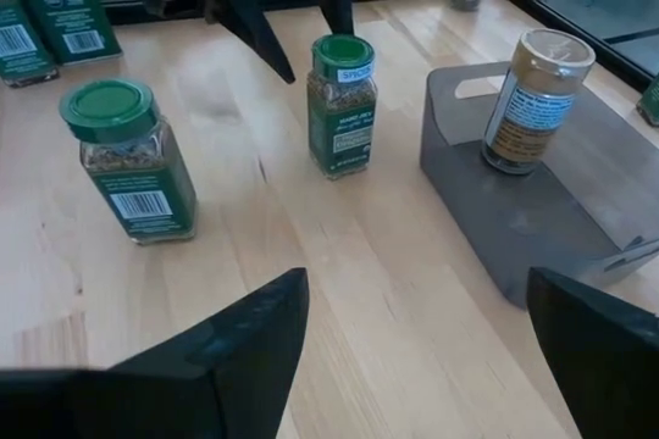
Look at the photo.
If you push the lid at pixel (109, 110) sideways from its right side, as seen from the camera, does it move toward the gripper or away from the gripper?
Away from the gripper.
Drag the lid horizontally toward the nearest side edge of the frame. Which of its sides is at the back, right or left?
Right.
